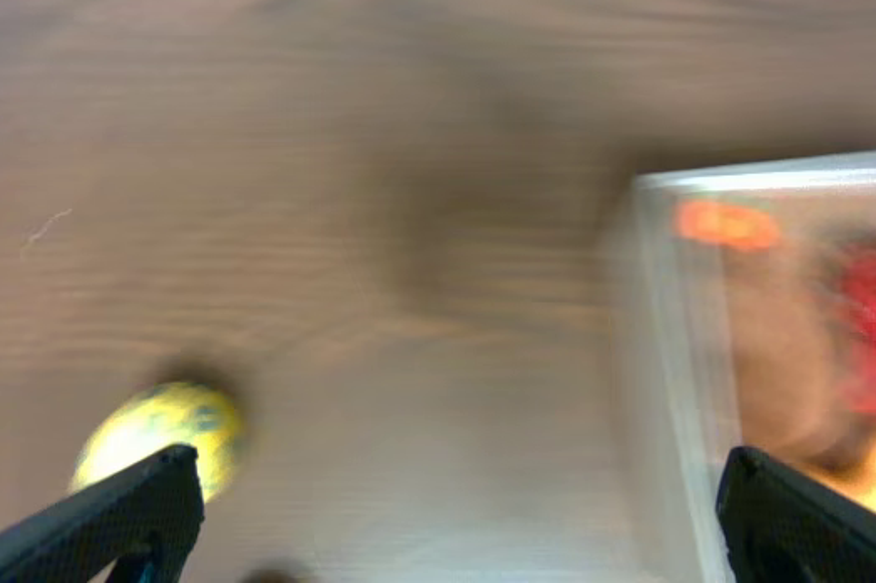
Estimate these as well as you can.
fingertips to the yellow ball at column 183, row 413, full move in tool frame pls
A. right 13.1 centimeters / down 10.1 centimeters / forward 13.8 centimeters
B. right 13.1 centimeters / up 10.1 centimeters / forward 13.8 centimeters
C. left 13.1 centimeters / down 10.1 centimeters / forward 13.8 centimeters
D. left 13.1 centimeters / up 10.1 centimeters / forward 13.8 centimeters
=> C
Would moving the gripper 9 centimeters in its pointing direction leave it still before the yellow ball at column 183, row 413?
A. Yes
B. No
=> A
